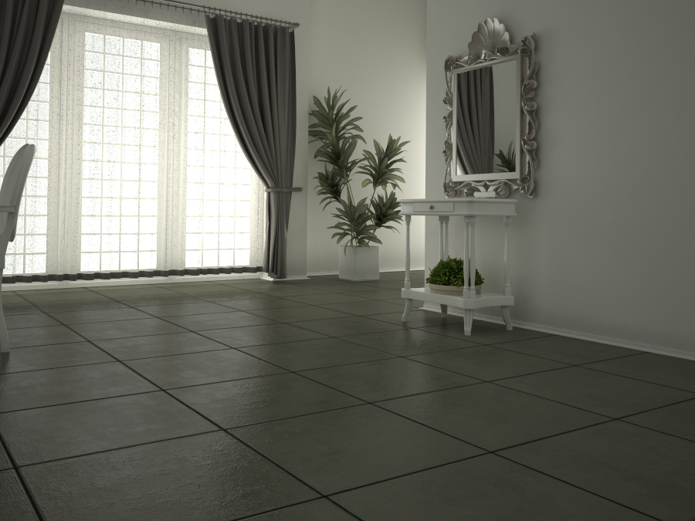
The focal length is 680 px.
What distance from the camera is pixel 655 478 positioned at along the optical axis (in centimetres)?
190

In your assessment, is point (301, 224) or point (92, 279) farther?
point (301, 224)

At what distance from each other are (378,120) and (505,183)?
12.9 feet

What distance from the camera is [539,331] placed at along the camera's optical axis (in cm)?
420

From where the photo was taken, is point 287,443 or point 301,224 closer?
point 287,443

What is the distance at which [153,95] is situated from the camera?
20.3 ft

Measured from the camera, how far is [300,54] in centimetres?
712

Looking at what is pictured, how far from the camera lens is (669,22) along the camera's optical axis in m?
3.43

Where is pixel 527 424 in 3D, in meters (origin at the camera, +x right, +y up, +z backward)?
(0.61, -0.55, -2.37)

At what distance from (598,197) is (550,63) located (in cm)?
89

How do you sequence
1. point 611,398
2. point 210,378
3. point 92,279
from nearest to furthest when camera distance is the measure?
point 611,398, point 210,378, point 92,279

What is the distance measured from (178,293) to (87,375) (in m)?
2.95

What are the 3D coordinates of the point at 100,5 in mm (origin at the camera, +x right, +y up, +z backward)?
(-2207, 2274, -5925)

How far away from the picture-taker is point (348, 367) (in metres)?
3.18

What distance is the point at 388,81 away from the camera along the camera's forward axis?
8.17 meters

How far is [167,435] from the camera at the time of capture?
2.21 meters

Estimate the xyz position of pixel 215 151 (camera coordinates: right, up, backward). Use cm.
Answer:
(-129, 107, -663)

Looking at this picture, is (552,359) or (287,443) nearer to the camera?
(287,443)

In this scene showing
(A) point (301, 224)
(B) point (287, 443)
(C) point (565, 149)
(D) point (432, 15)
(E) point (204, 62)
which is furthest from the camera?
(A) point (301, 224)

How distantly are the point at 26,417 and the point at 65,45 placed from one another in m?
4.38

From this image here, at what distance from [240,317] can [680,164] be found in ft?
9.27

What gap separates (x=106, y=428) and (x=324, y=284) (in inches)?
179

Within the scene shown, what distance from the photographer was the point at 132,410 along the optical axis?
2482 millimetres
